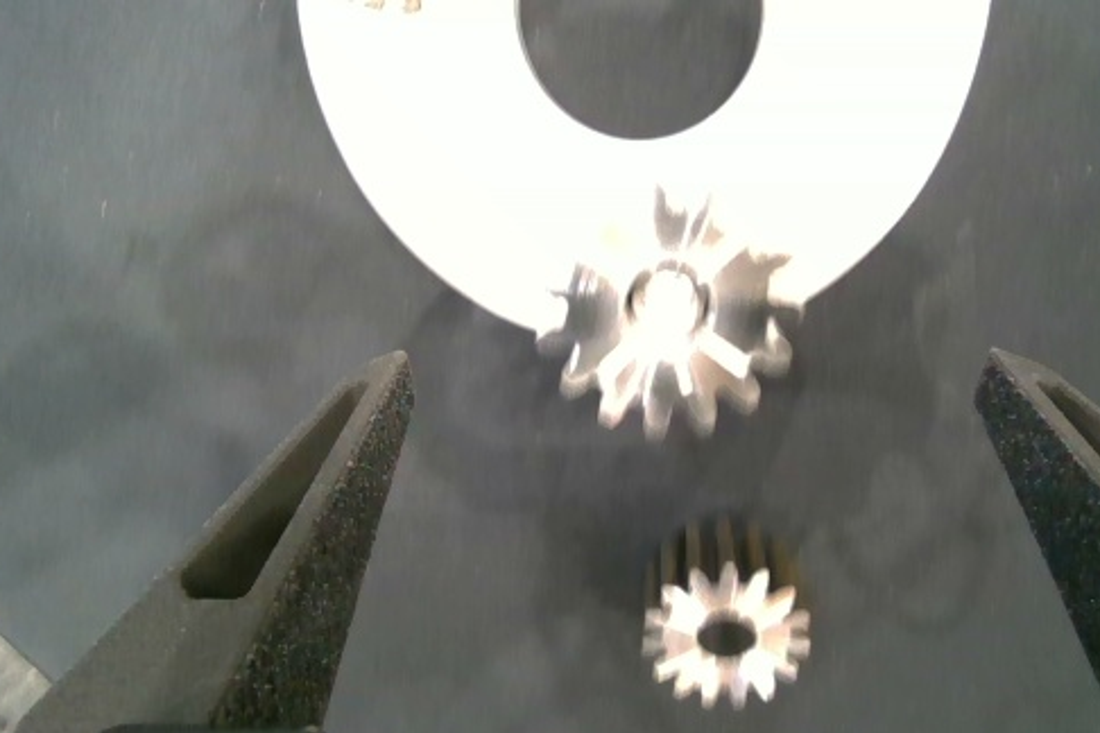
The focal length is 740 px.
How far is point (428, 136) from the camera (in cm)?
16.0
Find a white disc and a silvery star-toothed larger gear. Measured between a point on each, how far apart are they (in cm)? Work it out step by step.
White disc: at (499, 184), depth: about 16.3 cm
Silvery star-toothed larger gear: at (666, 313), depth: about 16.0 cm
Gap across the image: about 4.7 cm
Depth gap = 16.3 - 16.0 = 0.3 cm
Straight-line distance = sqrt(gap across the image^2 + depth gap^2) = sqrt(4.7^2 + 0.3^2) = 4.7 cm
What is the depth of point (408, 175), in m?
0.163
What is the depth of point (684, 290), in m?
0.161
